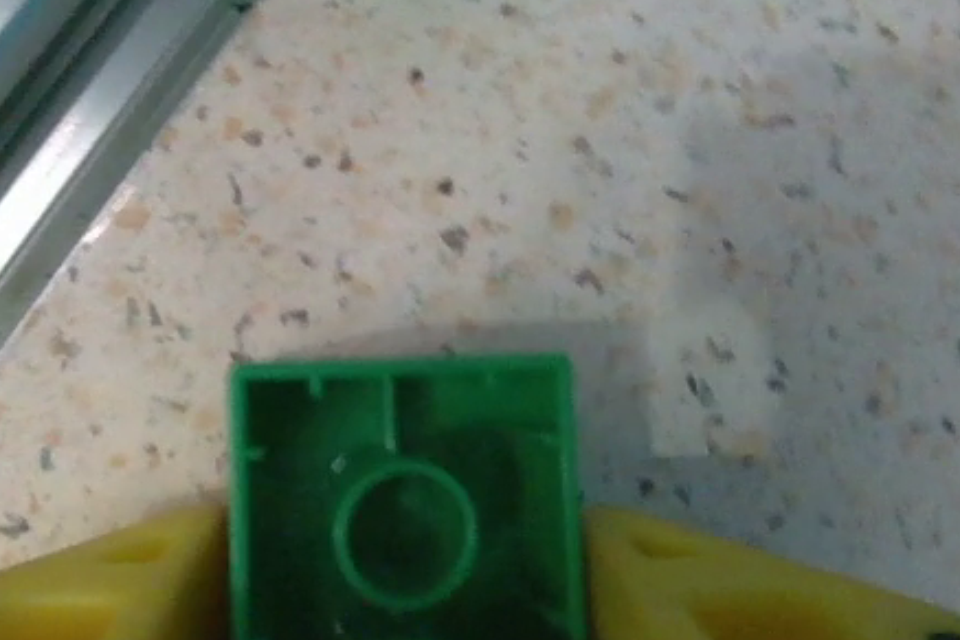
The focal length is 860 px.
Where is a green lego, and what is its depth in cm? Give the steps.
Position in the image: (407, 570)
Opposite edges: (231, 552), (581, 552)
Span in the image = 581 - 231 = 350 px
True span ≈ 3.3 cm
Depth = focal length · true span / span in the image = 860 · 3.3 / 350 = 8.1 cm
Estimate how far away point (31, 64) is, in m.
0.101
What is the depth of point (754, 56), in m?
0.114
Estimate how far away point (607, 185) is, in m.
0.108
